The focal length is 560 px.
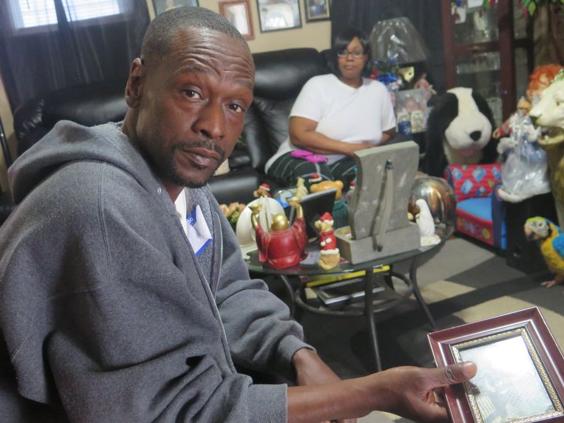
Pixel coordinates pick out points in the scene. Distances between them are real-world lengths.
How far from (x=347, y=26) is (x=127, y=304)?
12.8 feet

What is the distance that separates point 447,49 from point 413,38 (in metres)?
0.24

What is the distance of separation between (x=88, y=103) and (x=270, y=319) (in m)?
2.87

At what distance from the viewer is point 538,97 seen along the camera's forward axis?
2.60m

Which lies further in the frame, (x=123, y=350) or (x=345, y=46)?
(x=345, y=46)

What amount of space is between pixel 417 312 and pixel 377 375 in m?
1.71

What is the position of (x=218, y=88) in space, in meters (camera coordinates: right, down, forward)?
(-0.10, -0.19, 0.86)

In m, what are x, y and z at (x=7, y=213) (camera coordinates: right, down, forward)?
(-1.53, 0.01, 3.11)

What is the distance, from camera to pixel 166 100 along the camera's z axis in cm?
84

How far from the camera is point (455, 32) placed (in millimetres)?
3668

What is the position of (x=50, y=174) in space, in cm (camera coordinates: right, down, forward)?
(-31, -5, 73)

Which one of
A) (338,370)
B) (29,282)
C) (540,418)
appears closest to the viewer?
(29,282)

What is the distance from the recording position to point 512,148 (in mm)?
2725

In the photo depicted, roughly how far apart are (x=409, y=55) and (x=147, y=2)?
1.91m

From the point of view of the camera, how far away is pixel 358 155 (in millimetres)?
1692

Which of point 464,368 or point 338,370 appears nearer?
point 464,368

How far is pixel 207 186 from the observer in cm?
112

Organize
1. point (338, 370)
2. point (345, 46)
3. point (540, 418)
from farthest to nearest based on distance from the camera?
point (345, 46) > point (338, 370) > point (540, 418)

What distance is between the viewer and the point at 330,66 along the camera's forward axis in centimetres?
389

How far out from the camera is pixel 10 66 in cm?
379

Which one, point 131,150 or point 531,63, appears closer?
point 131,150

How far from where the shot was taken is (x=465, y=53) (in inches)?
145

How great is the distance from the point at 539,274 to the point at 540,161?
0.54 metres
